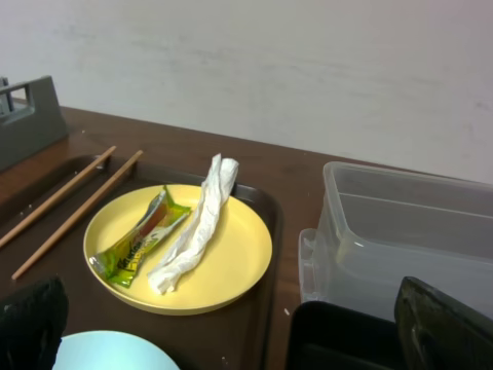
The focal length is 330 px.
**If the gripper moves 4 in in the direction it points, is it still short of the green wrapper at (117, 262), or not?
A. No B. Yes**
B

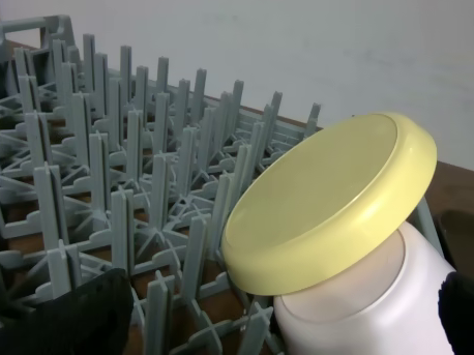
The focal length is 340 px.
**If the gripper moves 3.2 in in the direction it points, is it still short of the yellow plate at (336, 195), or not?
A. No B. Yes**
B

